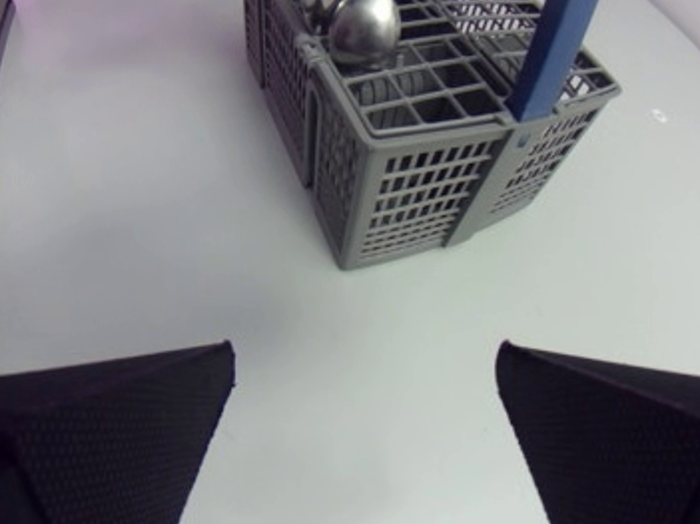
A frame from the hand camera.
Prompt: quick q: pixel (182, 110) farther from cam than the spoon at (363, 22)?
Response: yep

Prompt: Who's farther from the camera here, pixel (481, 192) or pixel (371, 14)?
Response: Pixel (481, 192).

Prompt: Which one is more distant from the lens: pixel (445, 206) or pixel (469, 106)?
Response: Farther: pixel (445, 206)

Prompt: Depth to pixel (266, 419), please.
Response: 0.224 metres, roughly.

